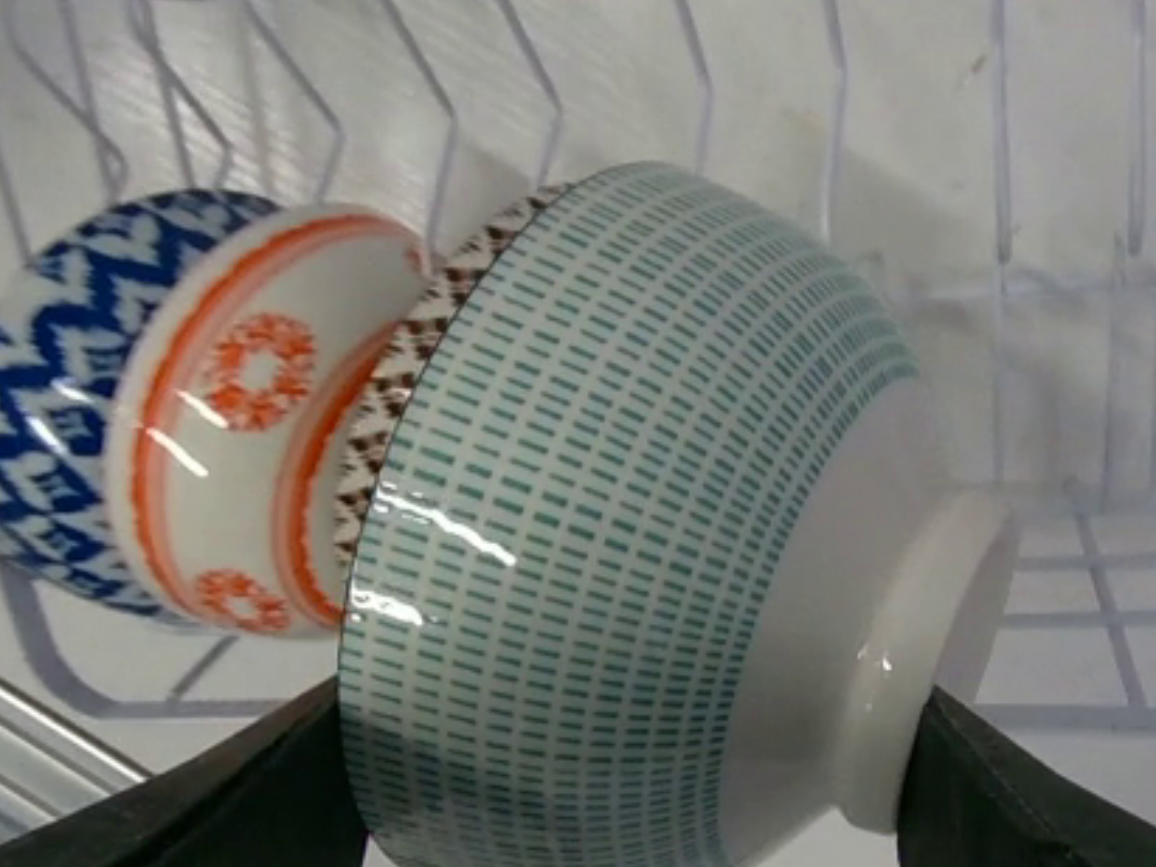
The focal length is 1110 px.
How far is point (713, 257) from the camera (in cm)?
13.2
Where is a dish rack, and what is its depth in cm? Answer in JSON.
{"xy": [1095, 153], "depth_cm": 29.1}
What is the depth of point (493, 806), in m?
0.13
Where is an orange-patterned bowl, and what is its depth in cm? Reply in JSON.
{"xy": [240, 384], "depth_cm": 22.9}
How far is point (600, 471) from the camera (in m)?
0.12
